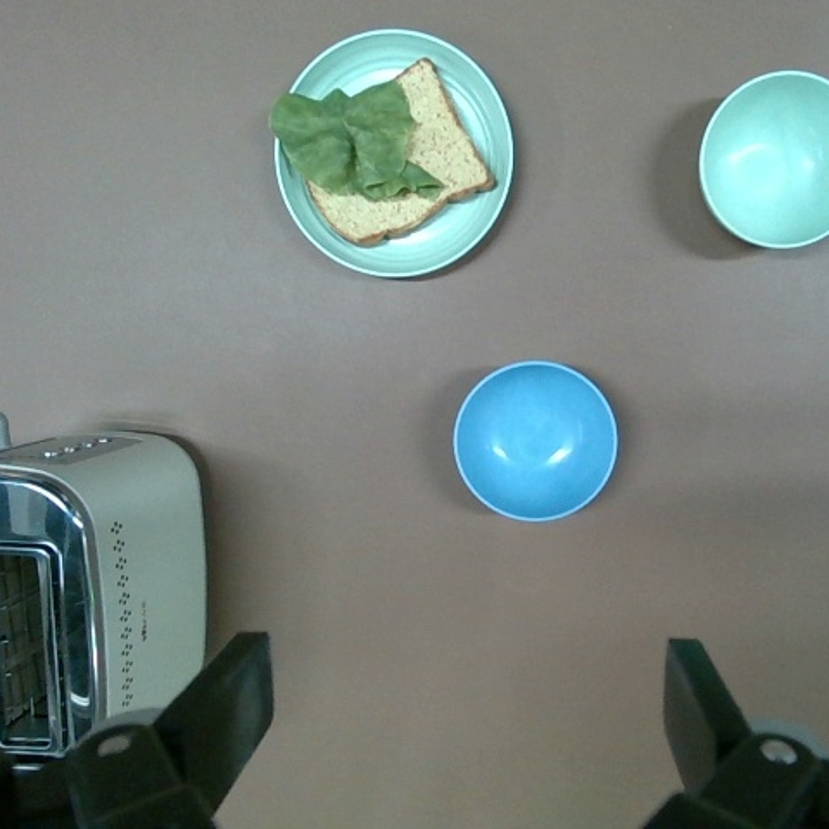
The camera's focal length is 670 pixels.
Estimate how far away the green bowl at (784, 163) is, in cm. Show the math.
Real span ≈ 13.5 cm
Edge pixels: (785, 71), (785, 247)
Apparent span = 247 - 71 = 176 px
Depth = focal length · real span / apparent span = 670 · 13.5 / 176 = 51.4 cm
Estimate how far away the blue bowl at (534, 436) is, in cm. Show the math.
Real span ≈ 13.8 cm
Edge pixels: (455, 441), (617, 441)
Apparent span = 617 - 455 = 162 px
Depth = focal length · real span / apparent span = 670 · 13.8 / 162 = 57.1 cm
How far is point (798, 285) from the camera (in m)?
0.589
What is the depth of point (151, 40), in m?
0.567
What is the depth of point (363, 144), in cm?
54.0
